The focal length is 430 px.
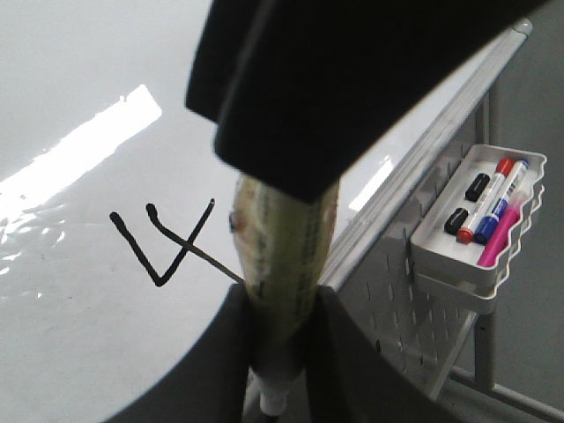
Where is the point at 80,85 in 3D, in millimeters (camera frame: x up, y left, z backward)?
(58, 109, -236)

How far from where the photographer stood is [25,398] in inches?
6.80

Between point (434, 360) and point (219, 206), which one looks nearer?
point (219, 206)

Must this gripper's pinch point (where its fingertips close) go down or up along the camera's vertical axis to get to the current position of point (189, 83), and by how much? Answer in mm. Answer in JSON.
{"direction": "up", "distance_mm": 60}

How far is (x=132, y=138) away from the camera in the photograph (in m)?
0.237

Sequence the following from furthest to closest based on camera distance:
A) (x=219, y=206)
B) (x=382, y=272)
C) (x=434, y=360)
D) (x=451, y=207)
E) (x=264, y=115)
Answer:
(x=434, y=360) → (x=451, y=207) → (x=382, y=272) → (x=219, y=206) → (x=264, y=115)

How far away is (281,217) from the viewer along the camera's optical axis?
0.083m

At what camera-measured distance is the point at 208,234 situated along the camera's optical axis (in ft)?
0.761

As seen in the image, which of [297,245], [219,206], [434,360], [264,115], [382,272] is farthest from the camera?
[434,360]

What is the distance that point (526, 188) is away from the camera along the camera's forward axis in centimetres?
50.5

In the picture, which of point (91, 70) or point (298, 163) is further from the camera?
point (91, 70)

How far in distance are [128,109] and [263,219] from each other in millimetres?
185

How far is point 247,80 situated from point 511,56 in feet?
1.398

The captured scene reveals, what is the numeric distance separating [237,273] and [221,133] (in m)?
0.168

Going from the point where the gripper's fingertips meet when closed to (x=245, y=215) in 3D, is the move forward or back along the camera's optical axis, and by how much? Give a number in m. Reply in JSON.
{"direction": "back", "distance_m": 0.027}

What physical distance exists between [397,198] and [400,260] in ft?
0.560

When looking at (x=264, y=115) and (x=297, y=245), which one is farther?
(x=297, y=245)

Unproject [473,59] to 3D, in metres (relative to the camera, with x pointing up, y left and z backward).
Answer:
(0.126, -0.179, -0.409)

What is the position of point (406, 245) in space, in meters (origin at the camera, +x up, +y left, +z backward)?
(-0.054, -0.130, -0.455)

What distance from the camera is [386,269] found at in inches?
16.66

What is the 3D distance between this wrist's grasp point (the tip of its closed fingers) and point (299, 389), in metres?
0.046

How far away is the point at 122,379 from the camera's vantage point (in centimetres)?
18.8

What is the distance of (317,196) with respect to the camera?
0.236ft

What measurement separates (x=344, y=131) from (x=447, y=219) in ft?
1.511

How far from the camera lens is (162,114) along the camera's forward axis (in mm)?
250

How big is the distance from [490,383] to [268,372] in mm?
1006

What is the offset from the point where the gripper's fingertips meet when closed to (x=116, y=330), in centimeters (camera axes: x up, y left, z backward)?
(-2.8, 7.4, -7.9)
